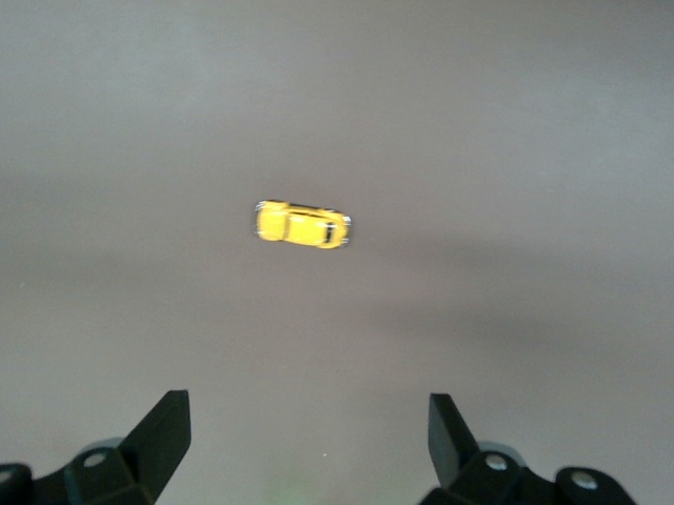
What is the depth separation between the surface at x=434, y=430 and the surface at x=576, y=395, the farther of the two? Use cm. -> roughly 42.1 cm
What is the depth separation between the surface at x=436, y=39 and the surface at x=339, y=287, the farther of the two? Use cm. -> roughly 7.9 cm
What distance is the surface at x=398, y=431 from the camera at? Use cm. -> roughly 58.4 cm
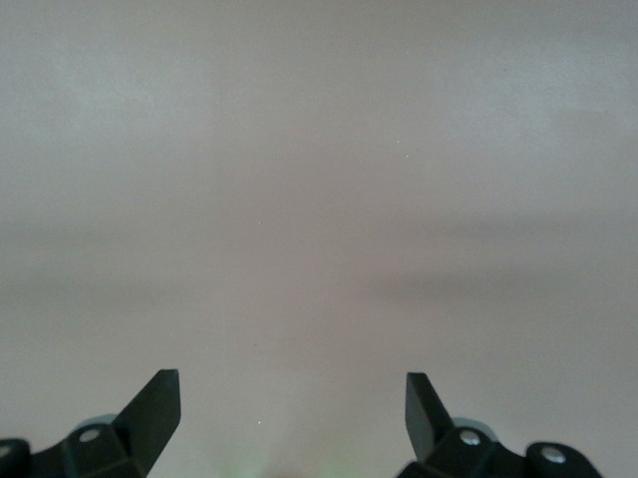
What distance is the surface at x=571, y=245 from the camera at? Use cm. -> roughly 55.9 cm
